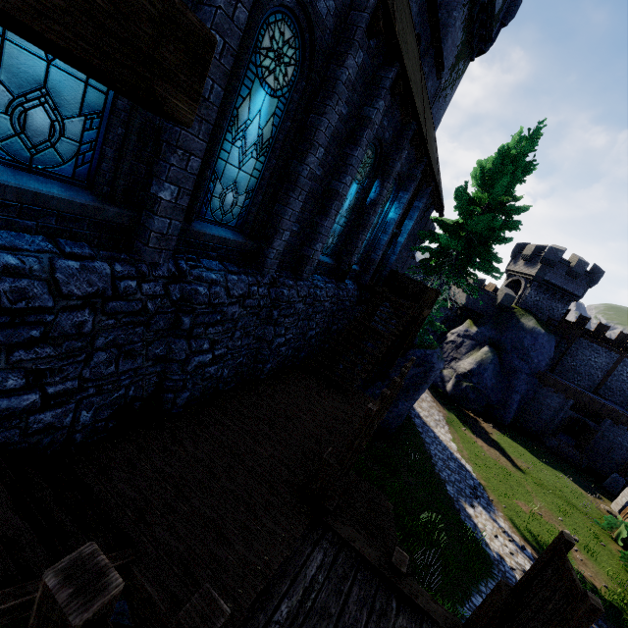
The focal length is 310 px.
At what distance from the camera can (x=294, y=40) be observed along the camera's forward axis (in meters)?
5.57

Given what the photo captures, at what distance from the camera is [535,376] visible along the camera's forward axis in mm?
30734

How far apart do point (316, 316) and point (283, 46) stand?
7.14 meters

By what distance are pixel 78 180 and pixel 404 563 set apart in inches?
290

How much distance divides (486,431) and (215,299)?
92.6 ft

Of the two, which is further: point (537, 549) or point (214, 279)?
point (537, 549)

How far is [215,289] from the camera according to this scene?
608 centimetres

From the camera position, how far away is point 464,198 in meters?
17.3

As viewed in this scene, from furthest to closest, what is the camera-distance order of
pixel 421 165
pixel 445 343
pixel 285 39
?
pixel 445 343 → pixel 421 165 → pixel 285 39

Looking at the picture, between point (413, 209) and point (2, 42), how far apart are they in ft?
52.0

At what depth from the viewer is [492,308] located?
33.8 meters

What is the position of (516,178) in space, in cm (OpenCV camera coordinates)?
(1053, -706, 1631)

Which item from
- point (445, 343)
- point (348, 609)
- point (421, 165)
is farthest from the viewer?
point (445, 343)

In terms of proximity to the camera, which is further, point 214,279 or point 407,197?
point 407,197

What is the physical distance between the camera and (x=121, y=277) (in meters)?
4.52

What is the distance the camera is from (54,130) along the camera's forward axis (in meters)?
3.54

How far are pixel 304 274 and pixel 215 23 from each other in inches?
232

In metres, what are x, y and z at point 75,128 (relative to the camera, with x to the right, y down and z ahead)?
(-2.80, -2.18, 3.67)

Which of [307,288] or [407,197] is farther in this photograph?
[407,197]

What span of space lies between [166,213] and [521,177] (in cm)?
1939

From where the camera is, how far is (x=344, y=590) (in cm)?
459

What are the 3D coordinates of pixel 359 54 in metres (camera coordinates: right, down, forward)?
(0.93, -5.28, 6.39)

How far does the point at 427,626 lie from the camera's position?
461 cm
